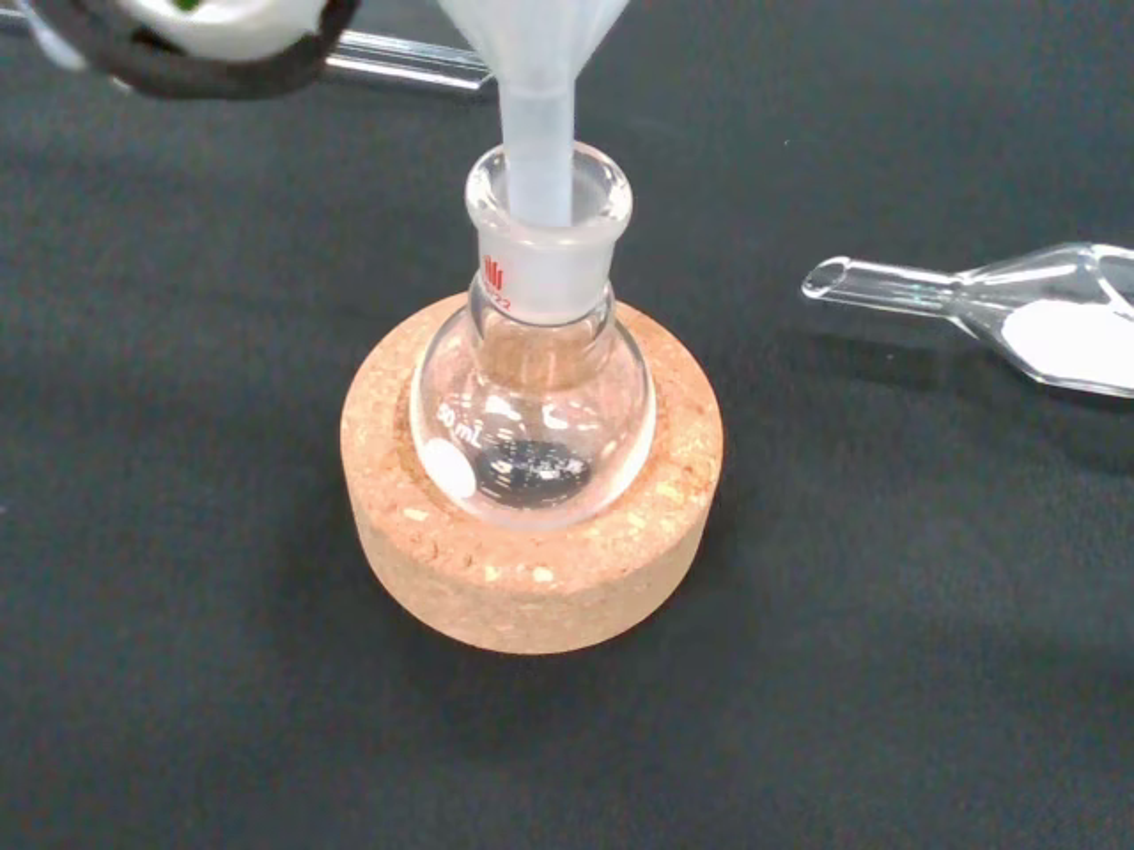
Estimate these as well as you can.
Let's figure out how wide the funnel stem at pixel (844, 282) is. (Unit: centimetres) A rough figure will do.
1 centimeter
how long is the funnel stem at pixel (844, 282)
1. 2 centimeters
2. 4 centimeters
2.
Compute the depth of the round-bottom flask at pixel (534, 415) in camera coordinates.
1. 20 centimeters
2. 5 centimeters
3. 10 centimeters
1.
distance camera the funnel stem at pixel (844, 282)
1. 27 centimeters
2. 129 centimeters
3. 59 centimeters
1.
